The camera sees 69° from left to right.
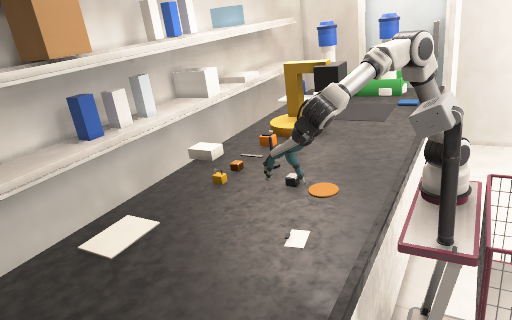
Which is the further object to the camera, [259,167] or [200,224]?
[259,167]

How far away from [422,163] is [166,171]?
1764 millimetres

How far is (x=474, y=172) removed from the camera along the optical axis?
338.3cm

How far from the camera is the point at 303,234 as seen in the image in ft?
4.125

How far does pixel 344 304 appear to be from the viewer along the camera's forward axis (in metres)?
0.930

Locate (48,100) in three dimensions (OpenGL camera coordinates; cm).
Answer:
(-104.1, 29.8, -188.4)

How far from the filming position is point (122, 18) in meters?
2.226

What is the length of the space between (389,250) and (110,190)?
1594mm

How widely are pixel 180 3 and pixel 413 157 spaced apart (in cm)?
171.6

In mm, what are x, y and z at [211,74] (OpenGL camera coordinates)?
(-298, 573, -2518)

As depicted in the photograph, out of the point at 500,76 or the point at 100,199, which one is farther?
the point at 500,76

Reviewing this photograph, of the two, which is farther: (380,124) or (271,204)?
(380,124)

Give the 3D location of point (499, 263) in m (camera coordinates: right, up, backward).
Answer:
(0.988, -0.420, -1.524)

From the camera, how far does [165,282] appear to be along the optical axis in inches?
44.04

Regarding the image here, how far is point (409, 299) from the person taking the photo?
82.15 inches

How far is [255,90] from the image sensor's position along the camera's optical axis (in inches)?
142.07

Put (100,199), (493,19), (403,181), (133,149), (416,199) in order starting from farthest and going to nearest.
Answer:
(493,19) > (133,149) > (100,199) > (403,181) > (416,199)

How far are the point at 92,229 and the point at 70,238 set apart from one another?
0.082 metres

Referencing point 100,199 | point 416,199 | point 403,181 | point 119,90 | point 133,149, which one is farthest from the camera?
point 133,149

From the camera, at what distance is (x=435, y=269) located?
1.662 m

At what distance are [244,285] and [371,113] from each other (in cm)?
171.8

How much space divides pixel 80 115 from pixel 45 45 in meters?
0.367

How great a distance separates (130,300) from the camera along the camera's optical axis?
1.064 m
